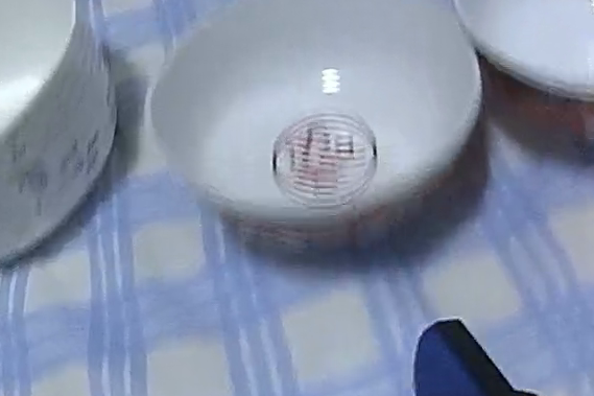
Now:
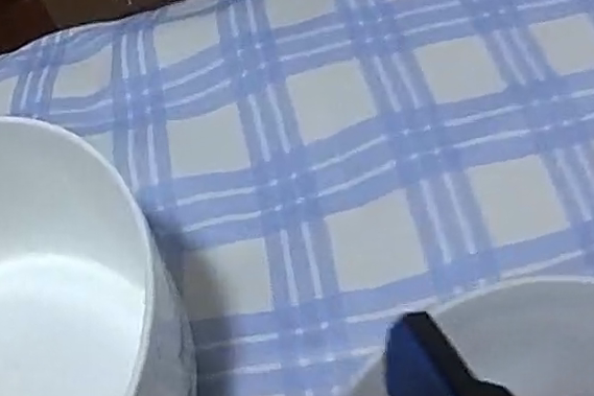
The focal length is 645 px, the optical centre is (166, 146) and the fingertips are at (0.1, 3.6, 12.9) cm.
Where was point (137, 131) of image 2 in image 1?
out of view
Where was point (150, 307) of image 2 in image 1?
[78, 39]
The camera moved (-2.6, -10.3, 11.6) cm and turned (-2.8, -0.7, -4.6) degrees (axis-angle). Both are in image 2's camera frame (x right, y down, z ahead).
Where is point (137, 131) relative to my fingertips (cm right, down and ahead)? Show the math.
In image 1: out of view, so can't triangulate
Depth ≈ 25.5 cm
Right of the camera = (x - centre x) · depth / focal length = (137 - 166) · 25.5 / 645 = -1.1 cm
Down from the camera = (y - centre y) · depth / focal length = (131 - 146) · 25.5 / 645 = -0.6 cm
From the fingertips = (right, down, depth) - fingertips = (-1.1, -0.6, 25.5) - (0.1, 3.6, 12.9) = (-1.2, -4.2, 12.6) cm
Between the fingers? no
